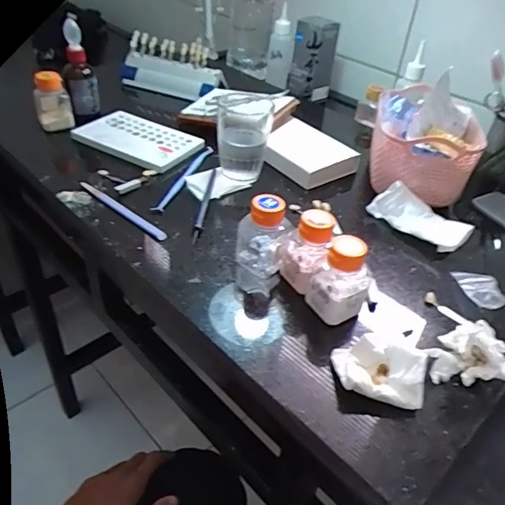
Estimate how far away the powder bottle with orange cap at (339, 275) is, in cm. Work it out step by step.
Opposite edges: (364, 241), (321, 319)
Physical span ≈ 7.5 cm
Span in pixels = √((364 − 321)² + (319 − 241)²) = 89 px
Focal length ≈ 460 px
Distance = focal length × physical span / span in pixels = 460 × 7.5 / 89 = 38.8 cm
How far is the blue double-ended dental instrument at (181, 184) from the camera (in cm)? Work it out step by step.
Opposite edges: (211, 147), (155, 212)
Physical span ≈ 10.6 cm
Span in pixels = √((211 − 155)² + (212 − 147)²) = 86 px
Distance = focal length × physical span / span in pixels = 460 × 10.6 / 86 = 56.7 cm
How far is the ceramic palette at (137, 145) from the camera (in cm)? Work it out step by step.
Opposite edges: (70, 132), (204, 145)
Physical span ≈ 18.7 cm
Span in pixels = √((204 − 70)² + (145 − 132)²) = 135 px
Distance = focal length × physical span / span in pixels = 460 × 18.7 / 135 = 63.7 cm
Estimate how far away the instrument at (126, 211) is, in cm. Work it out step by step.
Opposite edges: (80, 181), (165, 239)
Physical span ≈ 11.4 cm
Span in pixels = √((165 − 80)² + (239 − 181)²) = 103 px
Distance = focal length × physical span / span in pixels = 460 × 11.4 / 103 = 50.9 cm
